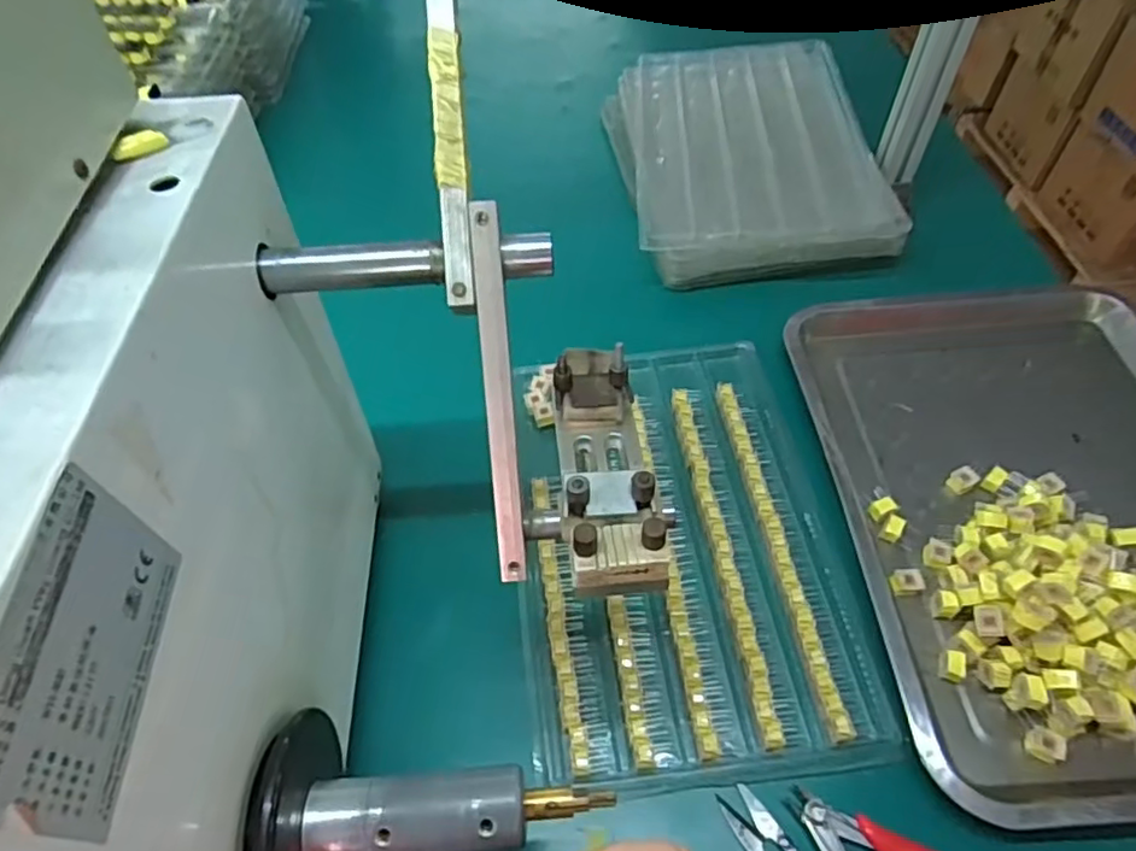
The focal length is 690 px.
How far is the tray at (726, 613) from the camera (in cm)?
48.3
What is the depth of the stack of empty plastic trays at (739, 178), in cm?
69.4
